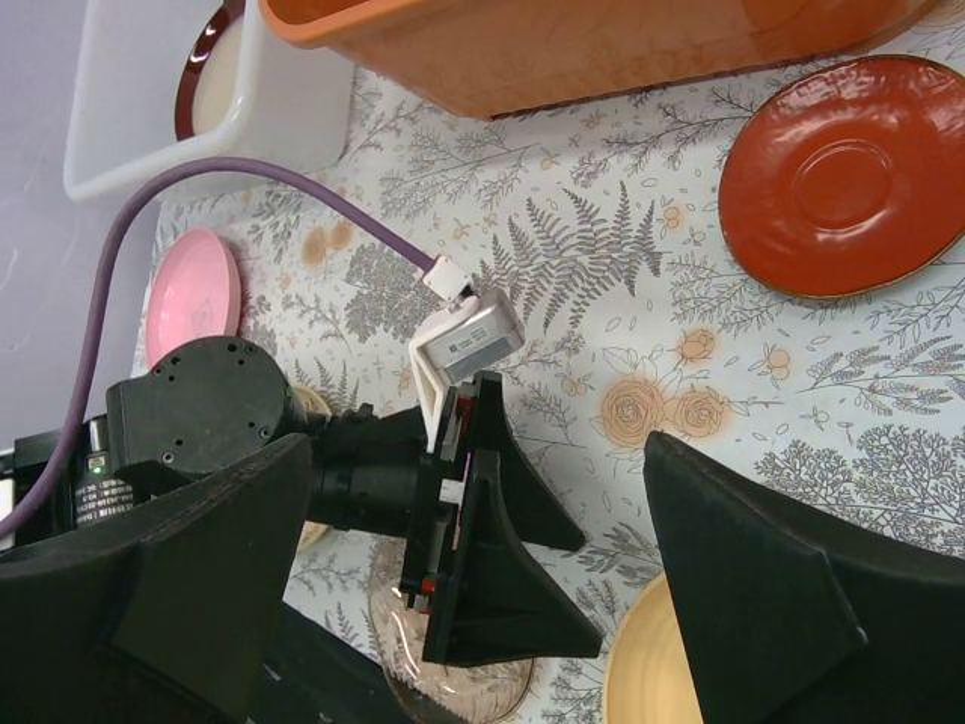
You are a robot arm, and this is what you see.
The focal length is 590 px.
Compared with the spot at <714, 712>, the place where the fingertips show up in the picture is higher.
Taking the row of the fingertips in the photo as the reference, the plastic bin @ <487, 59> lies above it.
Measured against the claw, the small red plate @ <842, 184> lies right.
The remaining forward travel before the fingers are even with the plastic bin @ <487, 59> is 27.4 centimeters.
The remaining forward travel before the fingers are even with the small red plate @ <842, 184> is 18.1 centimeters.
